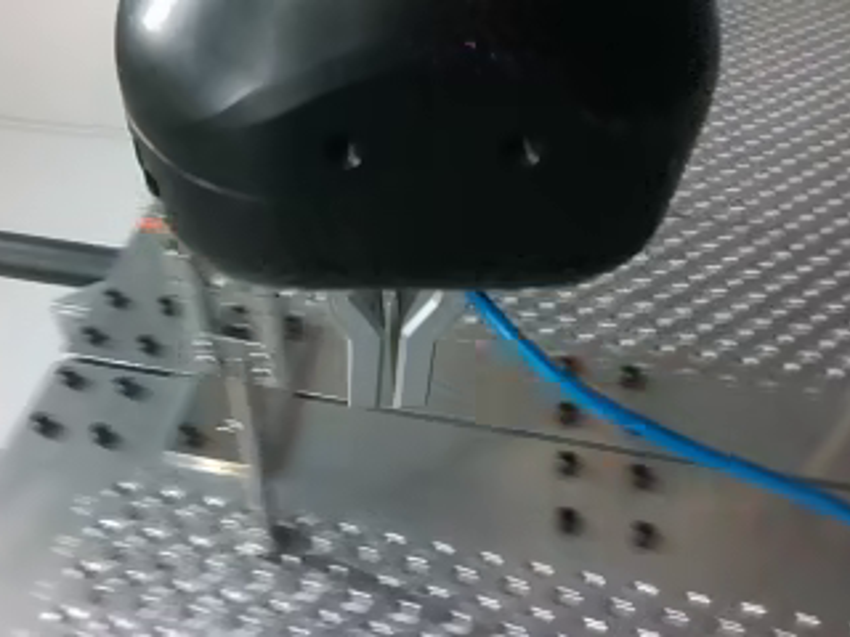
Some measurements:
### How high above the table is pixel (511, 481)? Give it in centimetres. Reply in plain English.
Its height is 0.0 cm.

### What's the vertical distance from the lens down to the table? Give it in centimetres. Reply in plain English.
The camera is at 30.2 cm.

